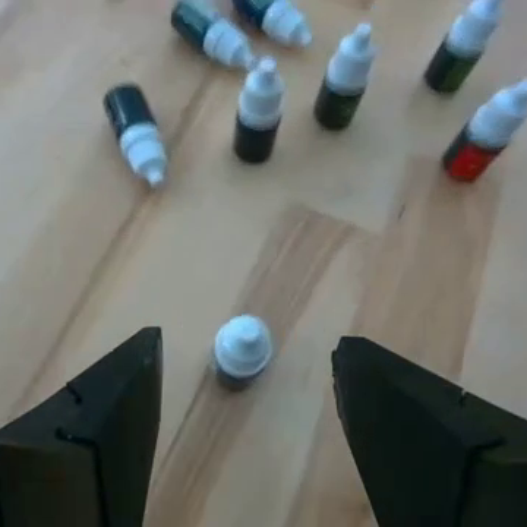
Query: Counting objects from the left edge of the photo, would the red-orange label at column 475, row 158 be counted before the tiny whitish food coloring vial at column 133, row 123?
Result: No.
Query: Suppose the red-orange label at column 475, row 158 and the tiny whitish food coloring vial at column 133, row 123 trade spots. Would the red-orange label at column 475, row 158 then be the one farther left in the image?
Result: Yes.
